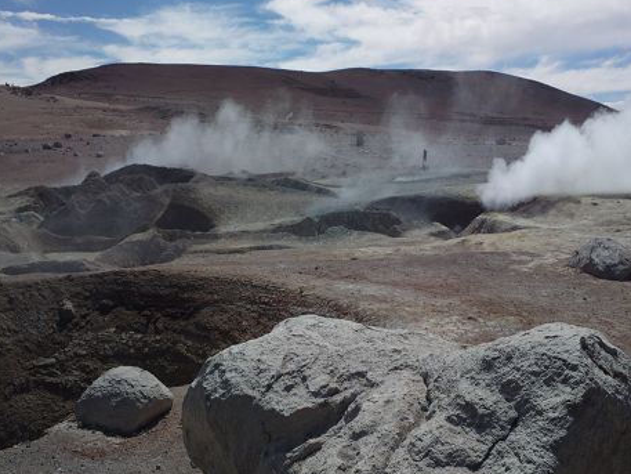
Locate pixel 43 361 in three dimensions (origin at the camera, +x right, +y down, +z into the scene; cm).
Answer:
(-275, 126, 850)

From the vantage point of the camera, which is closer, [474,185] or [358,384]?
[358,384]

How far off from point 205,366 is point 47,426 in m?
4.10

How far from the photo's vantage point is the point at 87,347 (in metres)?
8.73

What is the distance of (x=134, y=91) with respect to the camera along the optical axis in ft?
212

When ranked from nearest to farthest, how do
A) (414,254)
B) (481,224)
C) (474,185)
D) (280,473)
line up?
(280,473)
(414,254)
(481,224)
(474,185)

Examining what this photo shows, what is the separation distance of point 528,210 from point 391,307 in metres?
9.23

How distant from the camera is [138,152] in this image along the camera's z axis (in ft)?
102

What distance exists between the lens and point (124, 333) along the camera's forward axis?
29.0 feet

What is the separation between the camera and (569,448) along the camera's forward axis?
304cm

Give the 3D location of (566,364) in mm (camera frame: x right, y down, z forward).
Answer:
(958, 484, 3180)

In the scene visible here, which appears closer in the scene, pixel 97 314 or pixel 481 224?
pixel 97 314

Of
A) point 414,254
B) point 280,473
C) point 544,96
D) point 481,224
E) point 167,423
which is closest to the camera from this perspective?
point 280,473

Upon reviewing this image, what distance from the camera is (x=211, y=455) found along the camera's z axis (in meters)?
4.38

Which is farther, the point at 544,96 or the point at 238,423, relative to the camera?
the point at 544,96

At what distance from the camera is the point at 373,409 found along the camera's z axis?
360cm

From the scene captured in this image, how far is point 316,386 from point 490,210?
1426 centimetres

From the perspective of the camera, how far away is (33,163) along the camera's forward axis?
3067 cm

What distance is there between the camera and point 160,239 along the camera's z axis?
1446 cm

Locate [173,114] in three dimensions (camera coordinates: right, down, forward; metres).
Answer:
(-8.54, -7.39, 50.50)

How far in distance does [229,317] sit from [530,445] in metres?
5.89

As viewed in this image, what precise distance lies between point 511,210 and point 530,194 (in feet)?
2.54

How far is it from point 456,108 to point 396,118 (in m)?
9.17
